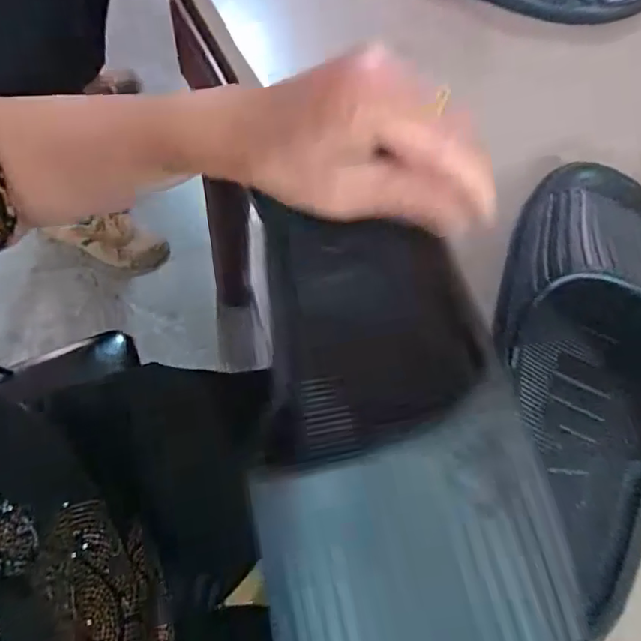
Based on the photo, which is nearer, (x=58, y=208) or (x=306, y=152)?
(x=306, y=152)

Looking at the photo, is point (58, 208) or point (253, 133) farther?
point (58, 208)

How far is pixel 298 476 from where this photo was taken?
0.702ft

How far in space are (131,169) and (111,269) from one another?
981 mm

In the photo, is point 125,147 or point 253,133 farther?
point 125,147

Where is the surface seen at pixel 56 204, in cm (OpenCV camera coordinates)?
(-16.3, -7.5, 32.7)

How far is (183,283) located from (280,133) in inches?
38.82

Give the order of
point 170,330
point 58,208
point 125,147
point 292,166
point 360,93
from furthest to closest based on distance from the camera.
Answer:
point 170,330
point 58,208
point 125,147
point 292,166
point 360,93

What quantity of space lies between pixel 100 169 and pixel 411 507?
230 mm

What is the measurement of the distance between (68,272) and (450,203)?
43.69 inches

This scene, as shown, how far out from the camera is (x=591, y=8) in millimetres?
434

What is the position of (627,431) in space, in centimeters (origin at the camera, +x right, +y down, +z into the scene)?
(16.2, 5.4, 31.4)

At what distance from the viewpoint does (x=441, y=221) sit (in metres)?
0.220

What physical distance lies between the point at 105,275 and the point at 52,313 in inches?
5.29

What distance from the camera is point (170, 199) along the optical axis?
4.053 feet

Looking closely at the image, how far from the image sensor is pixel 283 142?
0.725ft

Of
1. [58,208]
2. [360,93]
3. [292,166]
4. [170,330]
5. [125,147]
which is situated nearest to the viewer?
[360,93]

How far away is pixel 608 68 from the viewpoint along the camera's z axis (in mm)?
439

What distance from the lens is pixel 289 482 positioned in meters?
0.213

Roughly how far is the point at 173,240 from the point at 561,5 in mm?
1015

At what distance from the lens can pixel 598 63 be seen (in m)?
0.441

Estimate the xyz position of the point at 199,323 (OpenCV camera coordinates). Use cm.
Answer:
(-25.5, -0.9, 114.8)

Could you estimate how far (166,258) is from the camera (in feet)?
3.963
